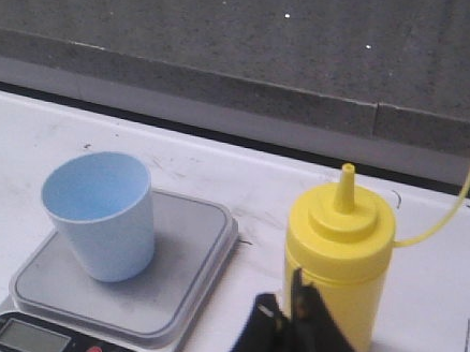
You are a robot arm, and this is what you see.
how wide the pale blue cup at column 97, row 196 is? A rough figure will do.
7 cm
